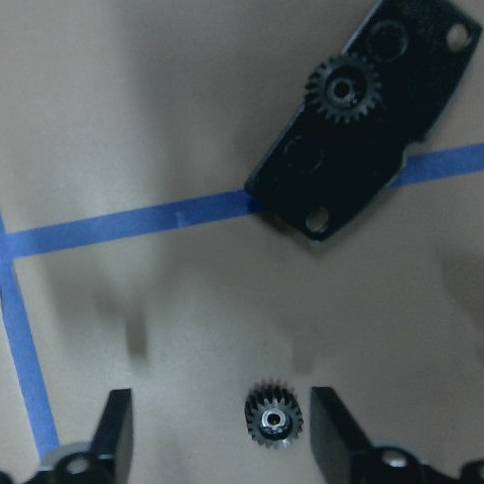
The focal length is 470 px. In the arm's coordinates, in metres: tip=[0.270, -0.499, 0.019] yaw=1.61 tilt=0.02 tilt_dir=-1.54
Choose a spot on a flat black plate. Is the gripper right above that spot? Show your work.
Flat black plate: pixel (396, 113)
Going straight down, the gripper lands at: (217, 382)
Offset right in the picture ~ 0.060 m
Offset up in the picture ~ 0.100 m
Picture right, in the arm's axes = (cos(yaw), sin(yaw)) = (cos(1.61), sin(1.61)) = (-0.039, 0.999)
Picture up, in the arm's axes = (-sin(yaw), cos(yaw)) = (-0.999, -0.039)
Move = offset right * picture right + offset up * picture up = 0.060 * (-0.039, 0.999) + 0.100 * (-0.999, -0.039) = (-0.102, 0.056) m
New position = tip + move = (0.270, -0.499) + (-0.102, 0.056) = (0.168, -0.443) m
Distance to move = sqrt((-0.102)**2 + 0.056**2) = 0.116 m
Lined up (within 0.02 m)? 0.116 >= 0.02, so no
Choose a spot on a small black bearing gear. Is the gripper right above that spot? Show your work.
Small black bearing gear: pixel (274, 415)
Going straight down, the gripper lands at: (217, 382)
Offset right in the picture ~ 0.022 m
Offset up in the picture ~ -0.012 m
Picture right, in the arm's axes = (cos(yaw), sin(yaw)) = (cos(1.61), sin(1.61)) = (-0.039, 0.999)
Picture up, in the arm's axes = (-sin(yaw), cos(yaw)) = (-0.999, -0.039)
Move = offset right * picture right + offset up * picture up = 0.022 * (-0.039, 0.999) + (-0.012) * (-0.999, -0.039) = (0.011, 0.022) m
New position = tip + move = (0.270, -0.499) + (0.011, 0.022) = (0.281, -0.477) m
Distance to move = sqrt(0.011**2 + 0.022**2) = 0.025 m
Lined up (within 0.02 m)? 0.025 >= 0.02, so no
